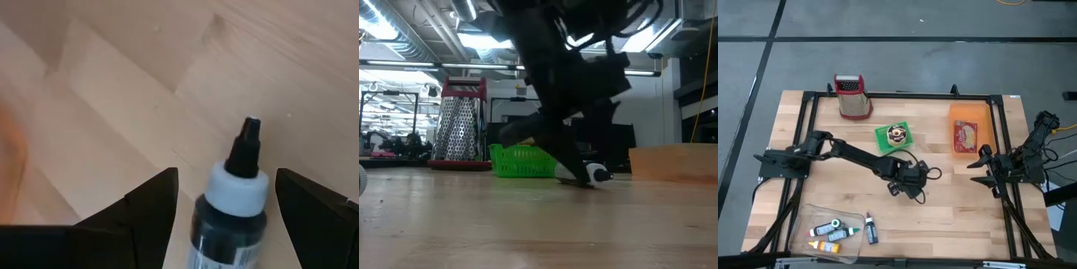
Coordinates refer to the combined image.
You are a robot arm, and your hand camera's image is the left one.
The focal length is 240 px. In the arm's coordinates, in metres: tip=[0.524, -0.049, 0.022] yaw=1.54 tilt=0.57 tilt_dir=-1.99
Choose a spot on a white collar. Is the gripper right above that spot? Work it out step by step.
White collar: pixel (233, 198)
Spot straight below the gripper: (226, 179)
Offset right in the image ≈ 0.005 m
Offset up in the image ≈ -0.007 m
Image right, in the arm's axes = (cos(yaw), sin(yaw)) = (cos(1.54), sin(1.54)) = (0.031, 1.000)
Image up, in the arm's axes = (-sin(yaw), cos(yaw)) = (-1.000, 0.031)
Move = offset right · image right + offset up · image up = 0.005 · (0.031, 1.000) + (-0.007) · (-1.000, 0.031) = (0.007, 0.005) m
Target = tip + move = (0.524, -0.049) + (0.007, 0.005) = (0.531, -0.044) m
Distance to move = √(0.007² + 0.005²) = 0.009 m
Lined up (within 0.02 m)? 0.009 < 0.02, so yes
